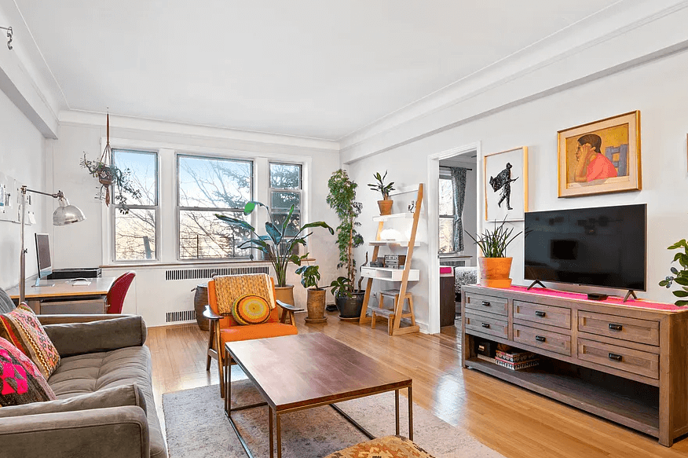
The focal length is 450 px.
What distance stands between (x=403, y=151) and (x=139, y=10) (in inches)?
135

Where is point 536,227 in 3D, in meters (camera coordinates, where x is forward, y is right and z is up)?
(3.61, 1.58, 0.01)

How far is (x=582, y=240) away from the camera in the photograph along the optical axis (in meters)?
3.19

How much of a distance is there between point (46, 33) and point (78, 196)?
8.35 ft

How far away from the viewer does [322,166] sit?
23.5 ft

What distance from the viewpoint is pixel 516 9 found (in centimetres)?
303

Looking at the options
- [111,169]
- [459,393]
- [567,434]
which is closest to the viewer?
[567,434]

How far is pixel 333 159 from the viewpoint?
7251mm

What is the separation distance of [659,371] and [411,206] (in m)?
3.47

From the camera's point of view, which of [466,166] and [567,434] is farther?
[466,166]

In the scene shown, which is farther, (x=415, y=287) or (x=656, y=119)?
(x=415, y=287)

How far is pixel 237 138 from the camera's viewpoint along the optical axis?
6.52 metres

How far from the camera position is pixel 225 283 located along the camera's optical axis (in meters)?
3.77

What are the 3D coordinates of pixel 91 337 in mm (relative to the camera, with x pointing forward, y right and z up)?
(2910, -1577, -686)

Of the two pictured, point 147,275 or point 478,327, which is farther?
point 147,275

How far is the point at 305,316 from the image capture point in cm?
665

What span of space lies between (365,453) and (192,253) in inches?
204

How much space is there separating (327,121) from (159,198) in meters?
2.45

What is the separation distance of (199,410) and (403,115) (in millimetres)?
3911

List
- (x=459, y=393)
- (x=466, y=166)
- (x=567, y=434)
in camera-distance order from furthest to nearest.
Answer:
(x=466, y=166), (x=459, y=393), (x=567, y=434)

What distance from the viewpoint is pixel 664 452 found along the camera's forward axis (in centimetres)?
233

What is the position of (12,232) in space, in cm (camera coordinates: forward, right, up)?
(407, -284, -4)

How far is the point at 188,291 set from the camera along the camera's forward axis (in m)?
6.05
